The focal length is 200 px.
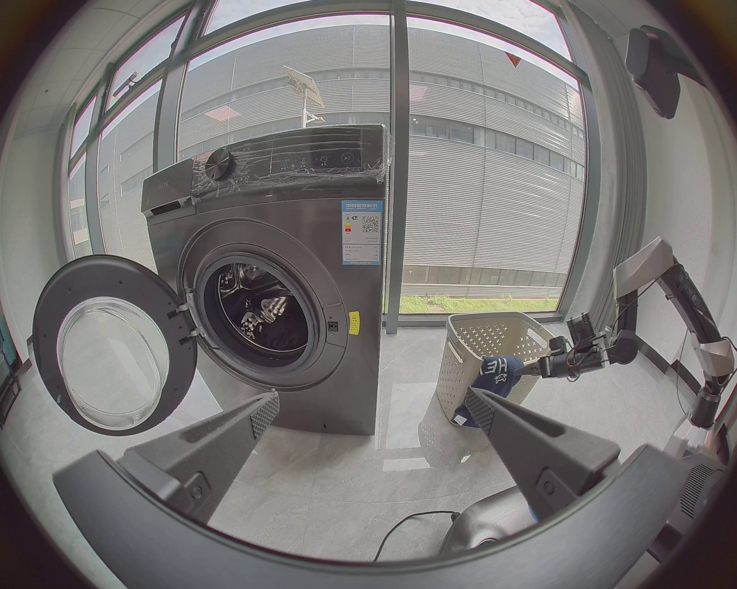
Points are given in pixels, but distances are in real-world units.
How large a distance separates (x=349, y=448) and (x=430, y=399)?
37.7cm

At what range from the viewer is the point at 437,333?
117.7 cm

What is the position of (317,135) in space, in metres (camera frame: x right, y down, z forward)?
(-0.083, -0.254, 0.262)

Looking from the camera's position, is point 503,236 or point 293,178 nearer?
point 293,178

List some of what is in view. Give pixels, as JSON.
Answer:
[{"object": "grey washing machine", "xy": [262, 314]}]

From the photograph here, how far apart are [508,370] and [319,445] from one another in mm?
630

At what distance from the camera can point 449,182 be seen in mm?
940

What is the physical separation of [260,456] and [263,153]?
0.828 meters

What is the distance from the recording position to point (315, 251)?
1.122 ft

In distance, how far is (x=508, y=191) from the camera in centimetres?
94.1

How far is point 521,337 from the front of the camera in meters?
0.682

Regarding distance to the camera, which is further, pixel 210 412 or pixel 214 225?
pixel 210 412

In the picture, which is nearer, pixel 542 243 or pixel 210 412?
pixel 210 412

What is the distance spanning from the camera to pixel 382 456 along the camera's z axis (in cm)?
53.2

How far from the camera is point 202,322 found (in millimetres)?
432

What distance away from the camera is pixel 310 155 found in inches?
10.64

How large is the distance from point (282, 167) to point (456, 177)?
989 millimetres

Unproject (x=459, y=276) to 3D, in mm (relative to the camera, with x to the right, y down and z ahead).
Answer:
(566, -106, 1178)
